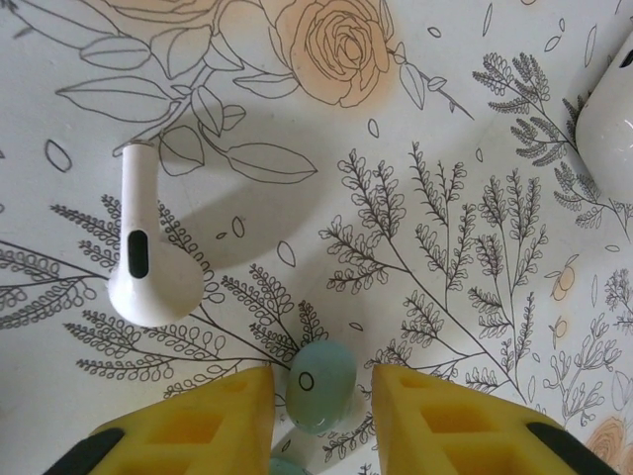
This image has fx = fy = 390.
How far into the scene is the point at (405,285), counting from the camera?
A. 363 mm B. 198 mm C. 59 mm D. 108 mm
D
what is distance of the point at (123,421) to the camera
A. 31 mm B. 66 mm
B
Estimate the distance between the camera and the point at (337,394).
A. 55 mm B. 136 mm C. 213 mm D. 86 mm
D
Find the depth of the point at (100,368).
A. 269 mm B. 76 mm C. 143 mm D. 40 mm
B
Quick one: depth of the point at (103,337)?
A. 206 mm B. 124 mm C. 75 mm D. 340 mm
C
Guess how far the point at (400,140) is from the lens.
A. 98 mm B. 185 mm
A
